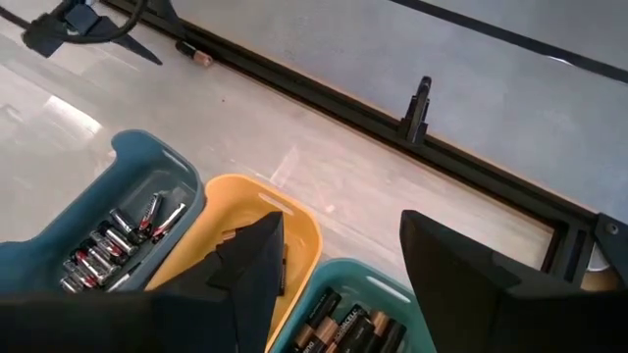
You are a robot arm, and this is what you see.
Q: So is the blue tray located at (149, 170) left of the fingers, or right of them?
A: left
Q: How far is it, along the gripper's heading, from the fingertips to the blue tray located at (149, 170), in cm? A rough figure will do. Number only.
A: 19
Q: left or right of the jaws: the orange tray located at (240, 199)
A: left
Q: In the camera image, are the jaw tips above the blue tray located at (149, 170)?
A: no
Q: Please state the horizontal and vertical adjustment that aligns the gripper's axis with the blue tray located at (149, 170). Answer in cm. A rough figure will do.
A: 17 to the left, 5 down
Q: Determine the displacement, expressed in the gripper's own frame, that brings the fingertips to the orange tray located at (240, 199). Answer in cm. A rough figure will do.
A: 7 to the left, 6 down, 15 forward
